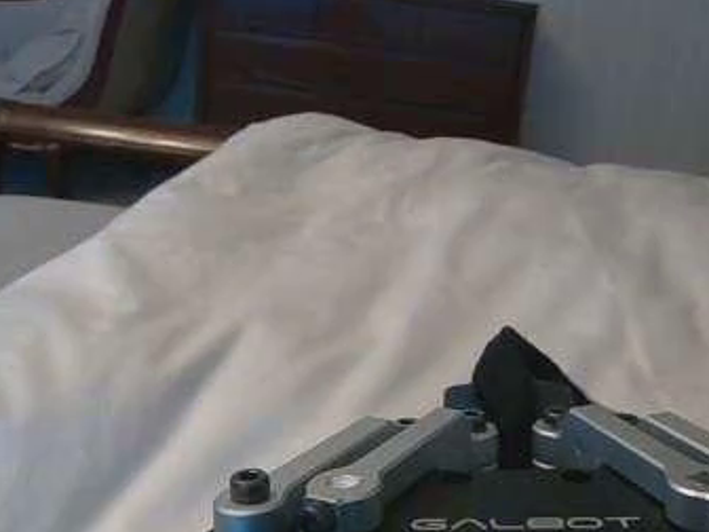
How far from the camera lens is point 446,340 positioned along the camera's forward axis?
61.4cm

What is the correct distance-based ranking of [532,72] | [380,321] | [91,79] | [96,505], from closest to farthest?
[96,505] → [380,321] → [91,79] → [532,72]

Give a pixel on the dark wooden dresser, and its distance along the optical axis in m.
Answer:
(363, 55), 2.836 m

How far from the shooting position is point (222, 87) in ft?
9.587

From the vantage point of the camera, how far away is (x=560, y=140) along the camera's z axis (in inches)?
131.61

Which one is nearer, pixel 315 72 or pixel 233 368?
pixel 233 368

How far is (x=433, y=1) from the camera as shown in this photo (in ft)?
9.033

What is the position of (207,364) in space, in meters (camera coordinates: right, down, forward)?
(-0.089, 0.060, 0.536)

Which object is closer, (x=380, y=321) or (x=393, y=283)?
(x=380, y=321)

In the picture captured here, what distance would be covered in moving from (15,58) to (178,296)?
8.618 feet

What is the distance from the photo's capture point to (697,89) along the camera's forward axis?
10.560 ft

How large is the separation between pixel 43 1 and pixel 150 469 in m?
3.192

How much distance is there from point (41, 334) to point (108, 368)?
0.051 meters

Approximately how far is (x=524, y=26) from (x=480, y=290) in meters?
2.247

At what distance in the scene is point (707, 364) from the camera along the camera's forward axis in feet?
2.039

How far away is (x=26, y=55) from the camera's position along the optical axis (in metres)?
2.896

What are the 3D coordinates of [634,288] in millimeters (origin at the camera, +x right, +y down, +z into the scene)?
(257, 21, 745)

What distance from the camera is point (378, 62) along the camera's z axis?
2836 millimetres
